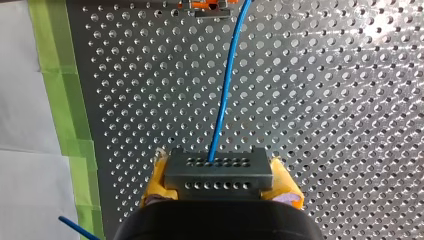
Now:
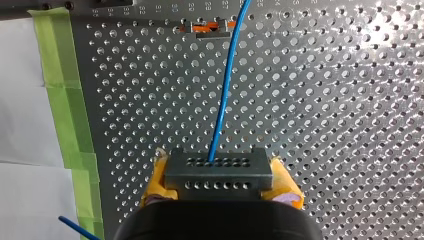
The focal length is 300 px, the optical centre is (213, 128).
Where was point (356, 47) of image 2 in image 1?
[359, 30]
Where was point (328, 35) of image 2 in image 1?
[330, 18]
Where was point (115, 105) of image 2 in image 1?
[112, 91]
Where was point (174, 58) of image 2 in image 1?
[172, 42]
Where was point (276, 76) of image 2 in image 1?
[277, 61]
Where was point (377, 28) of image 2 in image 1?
[381, 11]
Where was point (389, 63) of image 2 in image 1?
[393, 47]
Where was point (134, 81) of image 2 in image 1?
[131, 66]
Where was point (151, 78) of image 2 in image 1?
[149, 63]
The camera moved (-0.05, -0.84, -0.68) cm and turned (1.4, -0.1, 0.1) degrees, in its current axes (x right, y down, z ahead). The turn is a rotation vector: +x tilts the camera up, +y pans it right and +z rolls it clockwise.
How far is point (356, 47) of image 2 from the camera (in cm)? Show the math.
Same point in image 1: (359, 30)
Lens distortion: small
Without the rotation = (359, 30) rotated by (-1.4, 0.1, -0.1) degrees = (358, 38)
Disparity in y = 38 - 47 = -9 px, too small to triangulate
Depth: about 35.0 cm
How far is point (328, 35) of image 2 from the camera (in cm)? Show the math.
Same point in image 1: (330, 18)
Lens distortion: small
Without the rotation = (330, 18) rotated by (-1.4, 0.1, -0.1) degrees = (329, 26)
Disparity in y = 26 - 35 = -9 px, too small to triangulate
Depth: about 34.8 cm
